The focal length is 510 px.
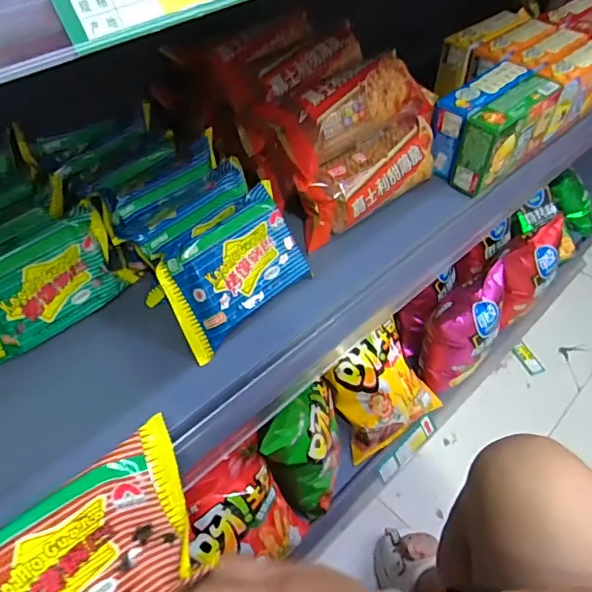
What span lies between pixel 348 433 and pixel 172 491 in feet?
1.64

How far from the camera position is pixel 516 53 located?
64.3 centimetres

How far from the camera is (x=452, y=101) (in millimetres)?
574

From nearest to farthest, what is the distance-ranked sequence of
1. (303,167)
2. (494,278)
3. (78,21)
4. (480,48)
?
(78,21) < (303,167) < (480,48) < (494,278)

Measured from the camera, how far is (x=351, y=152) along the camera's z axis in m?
0.55

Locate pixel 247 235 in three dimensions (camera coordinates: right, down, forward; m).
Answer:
(-0.044, -0.056, 0.472)

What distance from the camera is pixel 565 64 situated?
61.6cm

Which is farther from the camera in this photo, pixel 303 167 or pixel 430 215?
pixel 430 215

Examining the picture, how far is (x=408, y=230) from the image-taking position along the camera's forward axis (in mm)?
580

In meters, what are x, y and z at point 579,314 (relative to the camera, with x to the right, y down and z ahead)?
(0.632, 0.041, 1.129)

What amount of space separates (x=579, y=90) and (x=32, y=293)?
0.65m

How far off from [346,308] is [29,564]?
0.34 m

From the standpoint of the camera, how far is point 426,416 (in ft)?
2.68

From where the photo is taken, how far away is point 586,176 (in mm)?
1231

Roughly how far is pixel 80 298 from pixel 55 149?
17.8cm

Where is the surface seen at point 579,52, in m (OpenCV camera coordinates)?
(0.351, -0.300, 0.631)

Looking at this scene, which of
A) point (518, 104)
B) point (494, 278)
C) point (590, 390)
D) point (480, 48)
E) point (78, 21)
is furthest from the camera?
point (590, 390)

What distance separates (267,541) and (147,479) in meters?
0.35

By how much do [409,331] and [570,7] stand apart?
52.9cm

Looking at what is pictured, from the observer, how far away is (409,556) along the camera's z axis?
0.75 meters

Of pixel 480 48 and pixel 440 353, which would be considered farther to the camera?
pixel 440 353

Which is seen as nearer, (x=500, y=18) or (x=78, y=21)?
(x=78, y=21)

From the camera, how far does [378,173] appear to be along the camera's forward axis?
537 millimetres
